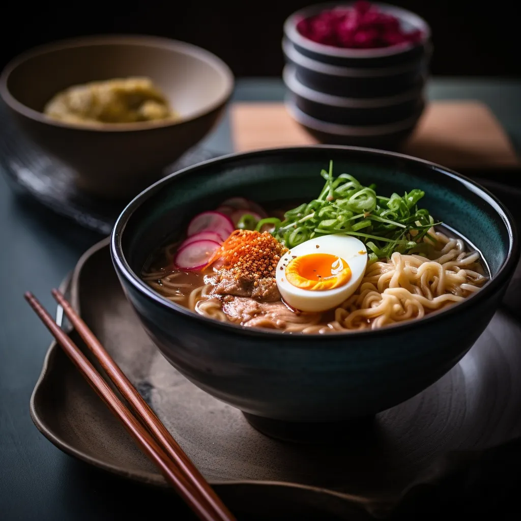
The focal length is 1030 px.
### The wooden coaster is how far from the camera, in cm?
About 85.7 centimeters from the camera.

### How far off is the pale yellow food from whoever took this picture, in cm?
Roughly 77.8 centimeters from the viewpoint.

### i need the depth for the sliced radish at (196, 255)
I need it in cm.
Maybe 57.3 centimeters.

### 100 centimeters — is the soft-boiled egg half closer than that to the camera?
Yes

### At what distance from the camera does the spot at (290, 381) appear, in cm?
About 45.8 centimeters from the camera.

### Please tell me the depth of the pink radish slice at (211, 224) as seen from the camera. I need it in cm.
Roughly 58.3 centimeters from the viewpoint.

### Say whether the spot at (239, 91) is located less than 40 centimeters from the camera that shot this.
No

